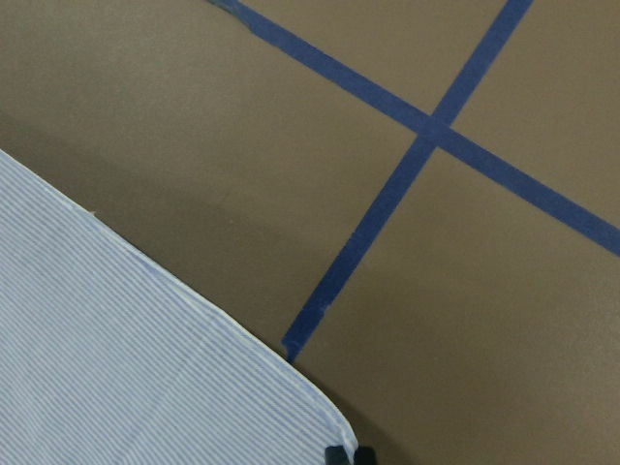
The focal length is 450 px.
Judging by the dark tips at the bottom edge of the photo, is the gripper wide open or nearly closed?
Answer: The gripper looks nearly closed.
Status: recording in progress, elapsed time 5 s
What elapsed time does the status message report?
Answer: 5 s
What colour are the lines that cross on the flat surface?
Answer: Dark blue
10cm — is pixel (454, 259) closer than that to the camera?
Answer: No.
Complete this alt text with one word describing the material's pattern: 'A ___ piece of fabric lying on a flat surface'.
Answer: Striped
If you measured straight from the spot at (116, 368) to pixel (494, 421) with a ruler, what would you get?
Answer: 16.8cm.
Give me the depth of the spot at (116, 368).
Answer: 20.4cm.
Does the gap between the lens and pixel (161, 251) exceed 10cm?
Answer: Yes.
